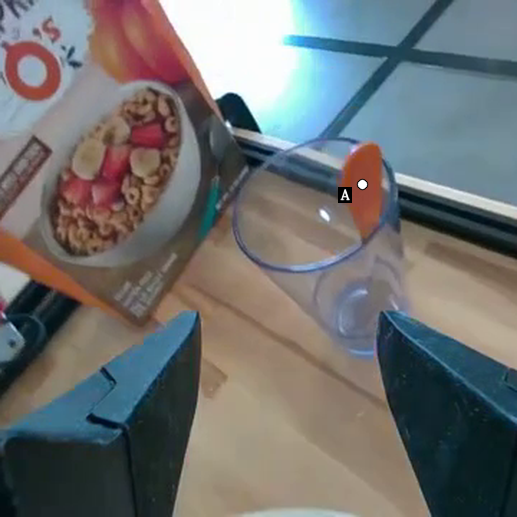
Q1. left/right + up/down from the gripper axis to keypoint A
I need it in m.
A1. I'd say 0.030 m right and 0.019 m up.

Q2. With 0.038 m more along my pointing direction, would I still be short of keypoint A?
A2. yep

